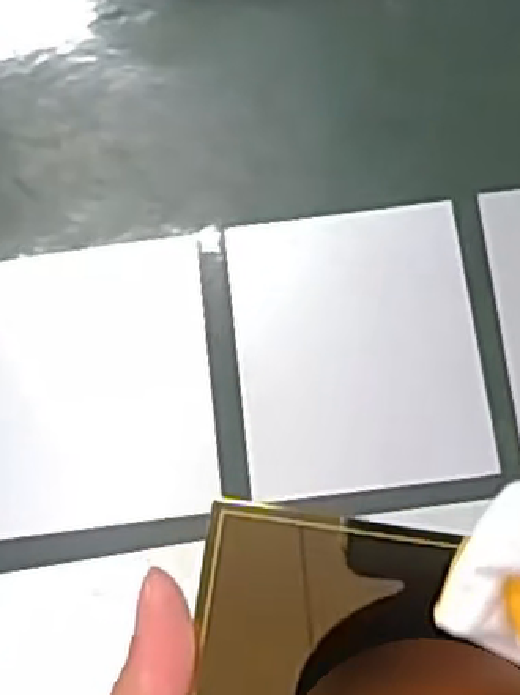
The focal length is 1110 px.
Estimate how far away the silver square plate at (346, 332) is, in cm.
37.2
